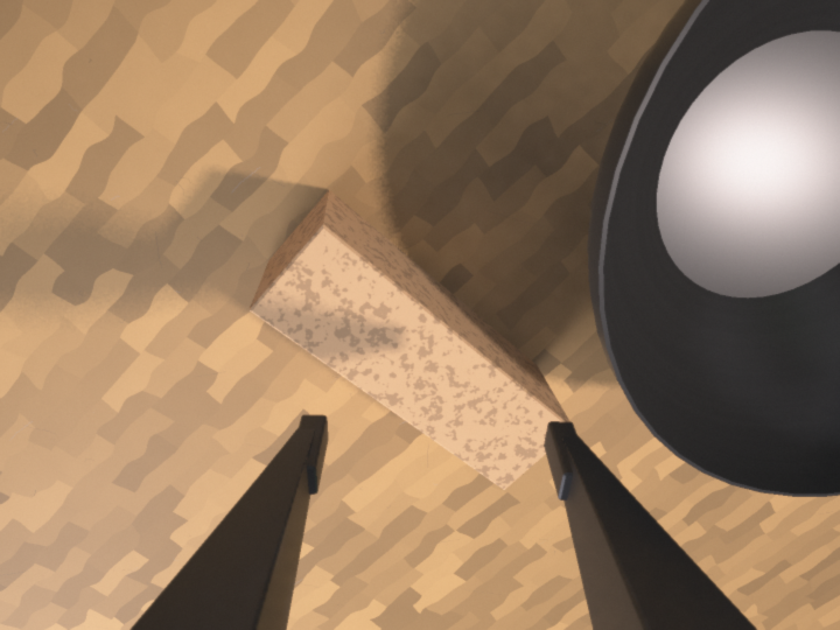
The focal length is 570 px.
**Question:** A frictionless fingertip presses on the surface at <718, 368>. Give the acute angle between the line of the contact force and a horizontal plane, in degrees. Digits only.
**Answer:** 44

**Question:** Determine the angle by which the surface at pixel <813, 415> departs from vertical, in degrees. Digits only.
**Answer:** 36

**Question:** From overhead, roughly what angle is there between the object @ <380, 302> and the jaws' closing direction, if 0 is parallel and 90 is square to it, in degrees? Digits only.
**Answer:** 41

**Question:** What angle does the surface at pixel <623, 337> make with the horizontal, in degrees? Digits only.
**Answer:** 55

